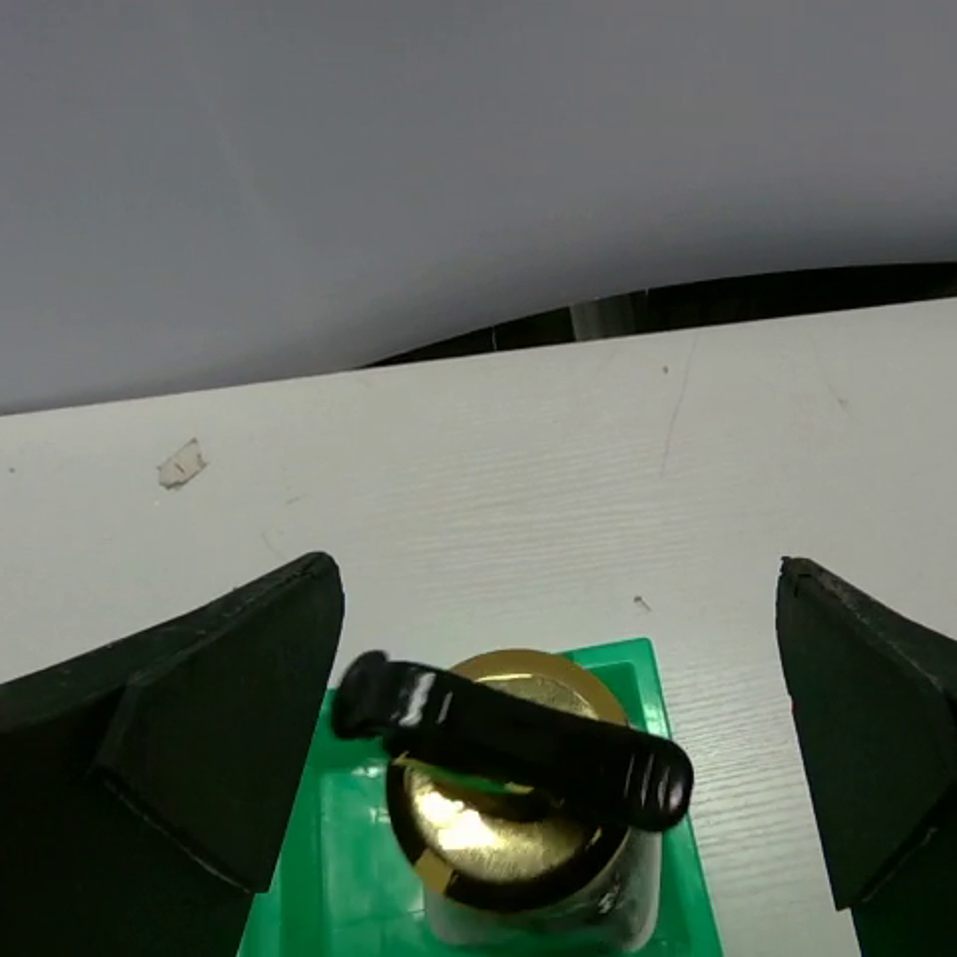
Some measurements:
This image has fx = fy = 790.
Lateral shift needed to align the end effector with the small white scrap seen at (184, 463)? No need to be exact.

Left: 22 cm.

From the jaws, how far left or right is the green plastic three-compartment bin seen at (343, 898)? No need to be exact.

Left: 10 cm.

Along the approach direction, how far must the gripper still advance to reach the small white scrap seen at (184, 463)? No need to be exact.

20 cm.

